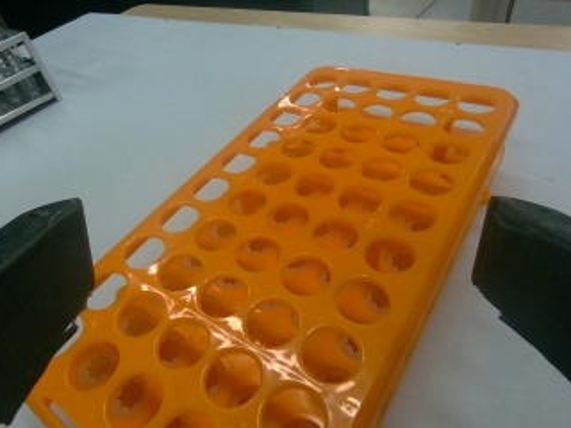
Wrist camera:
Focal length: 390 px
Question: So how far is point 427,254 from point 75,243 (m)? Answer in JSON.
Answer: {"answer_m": 0.118}

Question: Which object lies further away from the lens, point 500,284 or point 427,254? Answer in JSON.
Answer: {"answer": "point 427,254"}

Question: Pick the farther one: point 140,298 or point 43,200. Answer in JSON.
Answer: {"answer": "point 43,200"}

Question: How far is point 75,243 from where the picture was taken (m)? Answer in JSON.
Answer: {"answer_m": 0.074}

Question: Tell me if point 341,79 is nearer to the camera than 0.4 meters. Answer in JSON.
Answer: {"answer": true}

